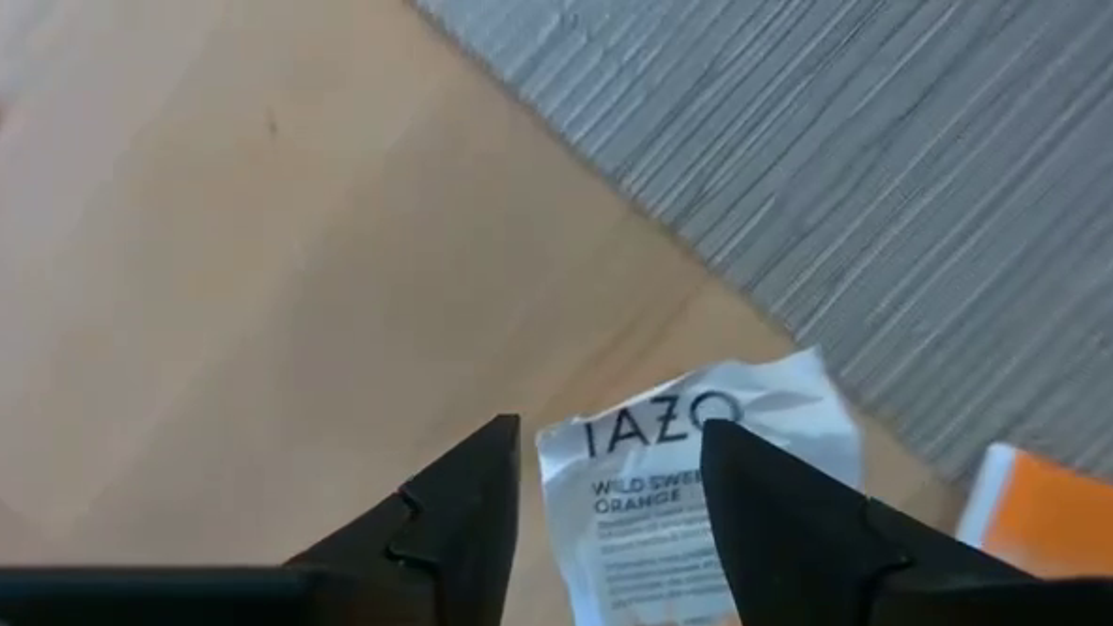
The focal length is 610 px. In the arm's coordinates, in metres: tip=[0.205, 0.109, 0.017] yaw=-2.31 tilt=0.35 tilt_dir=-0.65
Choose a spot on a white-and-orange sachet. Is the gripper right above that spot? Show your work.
White-and-orange sachet: at (687, 508)
Where the gripper would land: (621, 437)
Offset right in the picture ~ 0.013 m
Offset up in the picture ~ -0.015 m
Picture right, in the arm's axes = (cos(yaw), sin(yaw)) = (cos(-2.31), sin(-2.31)) = (-0.674, -0.739)
Picture up, in the arm's axes = (-sin(yaw), cos(yaw)) = (0.739, -0.674)
Move = offset right * picture right + offset up * picture up = 0.013 * (-0.674, -0.739) + (-0.015) * (0.739, -0.674) = (-0.020, 0.001) m
Goal = tip + move = (0.205, 0.109) + (-0.020, 0.001) = (0.185, 0.110) m
Length of the move = sqrt((-0.020)**2 + 0.001**2) = 0.02002 m
Lined up (within 0.02 m)? 0.02002 >= 0.02, so no
